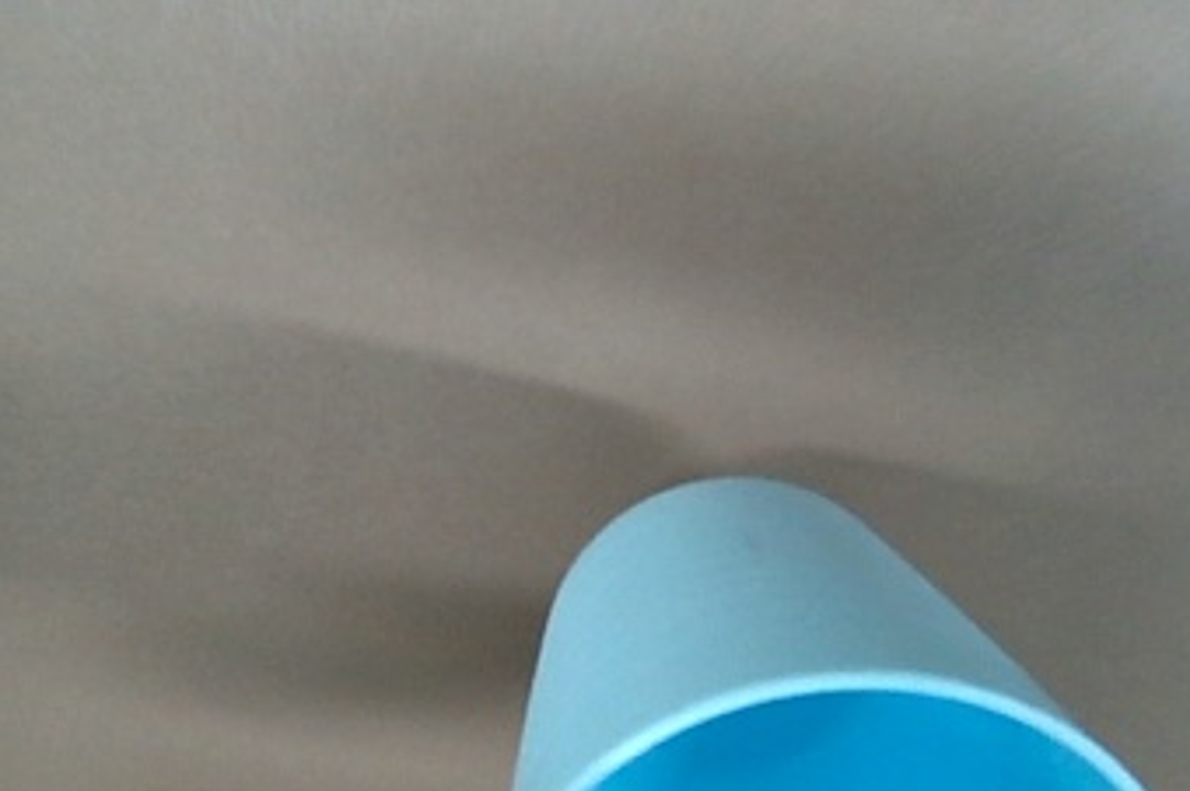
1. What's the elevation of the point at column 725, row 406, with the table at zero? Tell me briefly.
Its height is 0mm.
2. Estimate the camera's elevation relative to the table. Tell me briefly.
It's 230mm up.
